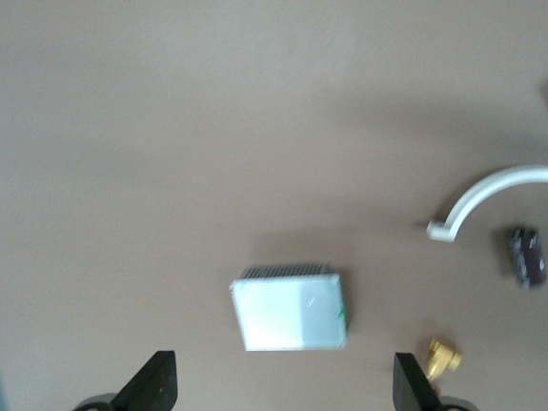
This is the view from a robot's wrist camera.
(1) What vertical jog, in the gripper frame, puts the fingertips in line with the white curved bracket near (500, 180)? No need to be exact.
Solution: 10 cm up
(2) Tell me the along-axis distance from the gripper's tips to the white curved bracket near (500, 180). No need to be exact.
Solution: about 22 cm
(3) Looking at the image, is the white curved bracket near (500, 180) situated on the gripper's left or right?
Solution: right
